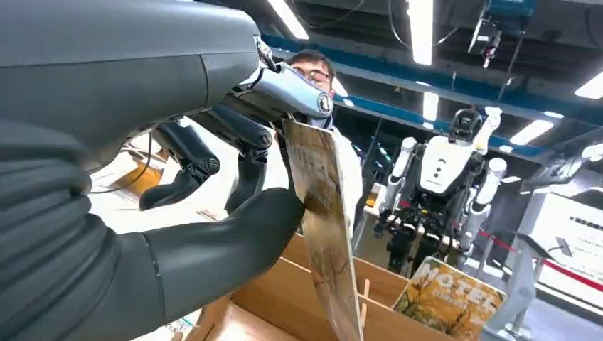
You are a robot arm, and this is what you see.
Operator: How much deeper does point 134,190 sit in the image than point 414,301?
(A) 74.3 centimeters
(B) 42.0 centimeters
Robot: B
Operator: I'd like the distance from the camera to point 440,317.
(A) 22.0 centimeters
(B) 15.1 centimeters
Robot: A
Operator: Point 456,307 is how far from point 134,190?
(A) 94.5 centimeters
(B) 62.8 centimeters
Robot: B
